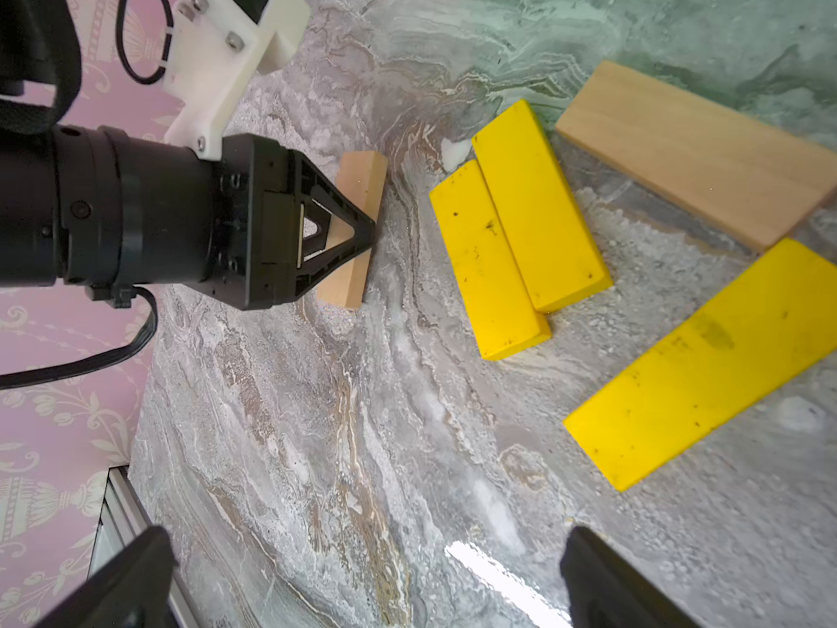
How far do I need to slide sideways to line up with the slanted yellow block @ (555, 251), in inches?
3.2 in right.
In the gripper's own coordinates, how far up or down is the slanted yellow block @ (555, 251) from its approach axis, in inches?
1.4 in up.
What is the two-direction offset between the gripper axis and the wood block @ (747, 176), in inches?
4.9 in right / 2.7 in up.
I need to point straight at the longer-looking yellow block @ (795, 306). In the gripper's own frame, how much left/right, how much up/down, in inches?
5.1 in right / 1.5 in up.
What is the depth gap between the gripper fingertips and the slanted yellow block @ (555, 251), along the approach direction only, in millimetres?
105 mm.
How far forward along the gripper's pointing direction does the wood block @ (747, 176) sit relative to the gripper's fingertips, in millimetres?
77 mm.
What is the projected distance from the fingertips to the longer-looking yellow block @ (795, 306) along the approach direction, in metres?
0.049 m.
